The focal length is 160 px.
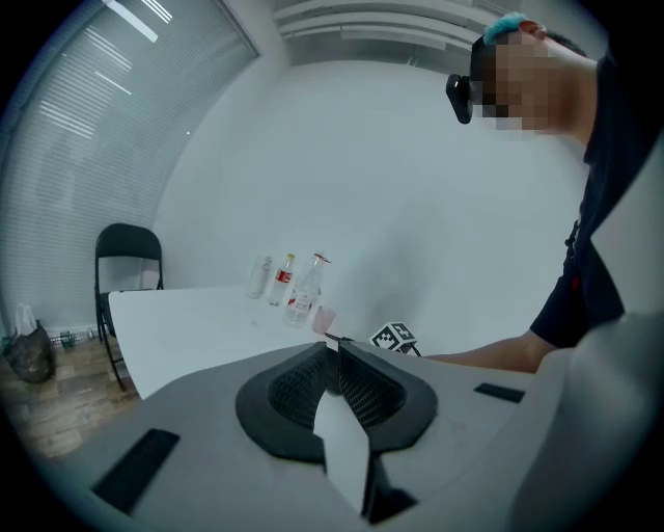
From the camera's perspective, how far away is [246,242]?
0.77m

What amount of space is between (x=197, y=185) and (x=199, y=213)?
0.810 feet

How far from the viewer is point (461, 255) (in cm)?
54.5

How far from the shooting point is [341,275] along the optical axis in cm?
65.3

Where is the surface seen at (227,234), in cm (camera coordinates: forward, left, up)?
(80.7, 61.3, 18.3)

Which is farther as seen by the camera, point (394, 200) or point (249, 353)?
point (394, 200)

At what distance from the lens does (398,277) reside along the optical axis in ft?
1.97

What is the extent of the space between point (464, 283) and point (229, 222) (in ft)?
4.02

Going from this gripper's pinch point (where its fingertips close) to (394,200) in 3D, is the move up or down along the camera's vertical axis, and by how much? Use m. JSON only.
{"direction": "up", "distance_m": 0.336}

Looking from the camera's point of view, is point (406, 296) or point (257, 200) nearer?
point (406, 296)

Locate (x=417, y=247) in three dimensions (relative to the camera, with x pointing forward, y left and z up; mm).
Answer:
(591, -344, 73)

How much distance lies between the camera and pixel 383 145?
2.115 feet

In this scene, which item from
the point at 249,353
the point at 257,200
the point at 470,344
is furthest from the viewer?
the point at 257,200

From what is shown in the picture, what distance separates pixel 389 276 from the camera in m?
0.61

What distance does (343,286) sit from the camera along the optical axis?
0.65 meters

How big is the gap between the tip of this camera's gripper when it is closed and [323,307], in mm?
548

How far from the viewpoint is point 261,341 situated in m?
0.42

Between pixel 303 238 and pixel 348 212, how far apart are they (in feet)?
0.76

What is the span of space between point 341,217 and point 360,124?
1.885 feet

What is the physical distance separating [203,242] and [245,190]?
442 millimetres

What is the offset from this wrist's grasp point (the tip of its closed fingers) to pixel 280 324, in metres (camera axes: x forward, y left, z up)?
(0.440, 0.203, -0.168)

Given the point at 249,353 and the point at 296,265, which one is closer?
the point at 249,353

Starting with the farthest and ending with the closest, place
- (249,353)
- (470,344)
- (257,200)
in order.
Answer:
1. (257,200)
2. (470,344)
3. (249,353)

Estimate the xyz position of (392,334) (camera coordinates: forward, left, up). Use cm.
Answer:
(33.5, -13.9, -15.9)

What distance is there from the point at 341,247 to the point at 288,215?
309mm

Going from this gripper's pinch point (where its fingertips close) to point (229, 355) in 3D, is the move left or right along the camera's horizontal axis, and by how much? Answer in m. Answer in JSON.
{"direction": "left", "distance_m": 0.259}

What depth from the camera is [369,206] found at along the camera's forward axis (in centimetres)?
64.4
